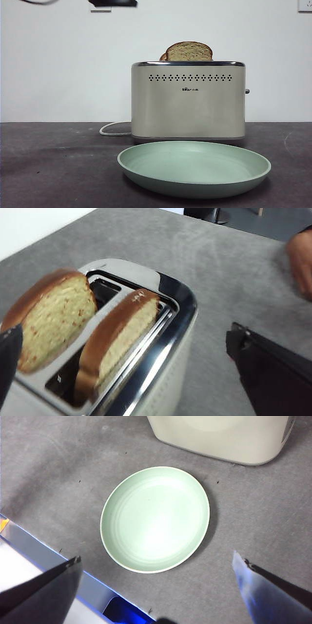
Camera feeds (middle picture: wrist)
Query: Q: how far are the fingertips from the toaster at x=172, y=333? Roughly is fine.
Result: Around 17cm to the toaster at x=172, y=333.
